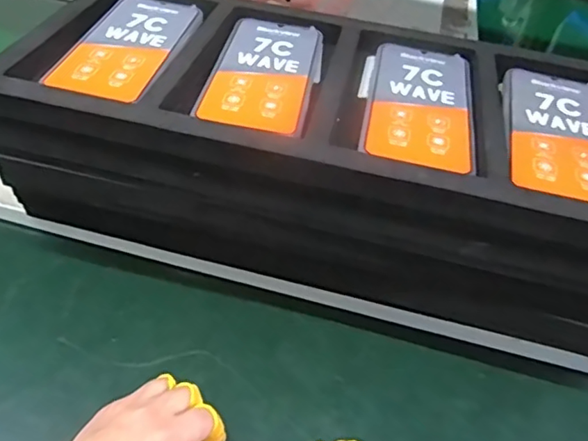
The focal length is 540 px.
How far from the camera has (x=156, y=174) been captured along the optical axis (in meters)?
0.372

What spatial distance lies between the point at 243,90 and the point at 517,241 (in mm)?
214

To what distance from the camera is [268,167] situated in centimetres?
34.7

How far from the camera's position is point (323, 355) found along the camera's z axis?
447mm

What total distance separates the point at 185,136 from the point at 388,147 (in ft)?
0.445

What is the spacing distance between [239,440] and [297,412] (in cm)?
4.6

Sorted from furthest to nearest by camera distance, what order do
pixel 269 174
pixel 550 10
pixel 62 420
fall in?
pixel 550 10, pixel 62 420, pixel 269 174

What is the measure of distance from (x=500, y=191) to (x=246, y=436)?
0.795ft

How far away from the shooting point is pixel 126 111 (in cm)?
34.8

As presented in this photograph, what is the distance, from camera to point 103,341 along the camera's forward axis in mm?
430

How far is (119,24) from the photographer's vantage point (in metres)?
0.452

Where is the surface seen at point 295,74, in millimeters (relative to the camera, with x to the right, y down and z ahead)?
(1, -116, 424)

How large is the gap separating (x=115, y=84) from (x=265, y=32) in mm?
146

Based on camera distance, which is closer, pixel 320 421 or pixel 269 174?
pixel 269 174

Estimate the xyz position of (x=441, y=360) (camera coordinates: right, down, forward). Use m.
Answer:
(0.119, 0.113, 0.458)

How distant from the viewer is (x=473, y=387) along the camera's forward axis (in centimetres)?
44.4

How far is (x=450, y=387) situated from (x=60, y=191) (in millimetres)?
342

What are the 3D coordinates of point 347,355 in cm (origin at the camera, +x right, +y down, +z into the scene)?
(4.2, 10.7, 44.9)

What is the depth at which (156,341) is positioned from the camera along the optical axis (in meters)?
0.436

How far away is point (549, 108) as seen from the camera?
42.3 centimetres

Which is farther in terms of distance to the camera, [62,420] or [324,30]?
[324,30]

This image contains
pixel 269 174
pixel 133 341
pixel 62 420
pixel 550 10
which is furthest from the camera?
pixel 550 10

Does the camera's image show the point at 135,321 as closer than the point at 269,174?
No
